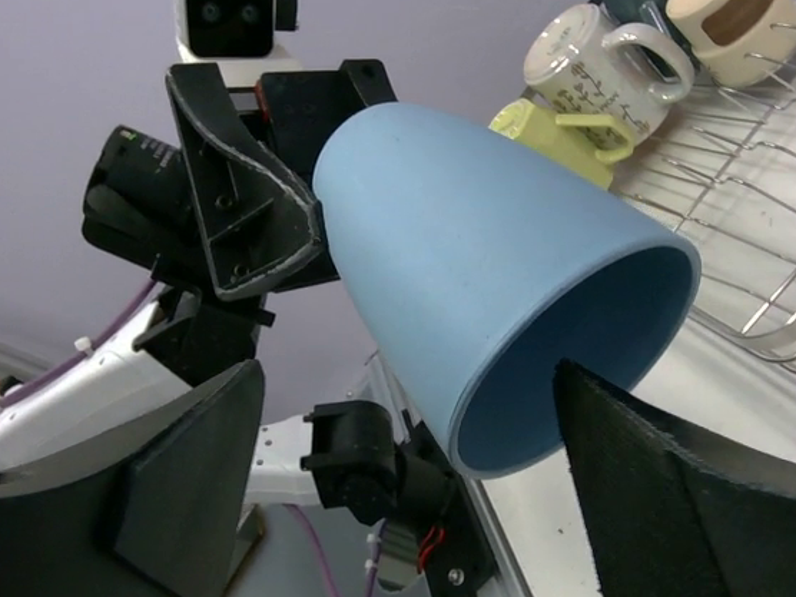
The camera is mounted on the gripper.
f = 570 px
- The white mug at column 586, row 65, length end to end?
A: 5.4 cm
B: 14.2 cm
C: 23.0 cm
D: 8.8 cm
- B
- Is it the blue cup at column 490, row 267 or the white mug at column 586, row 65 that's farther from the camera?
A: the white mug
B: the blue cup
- A
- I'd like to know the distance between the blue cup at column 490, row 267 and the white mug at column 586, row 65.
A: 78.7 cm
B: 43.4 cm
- B
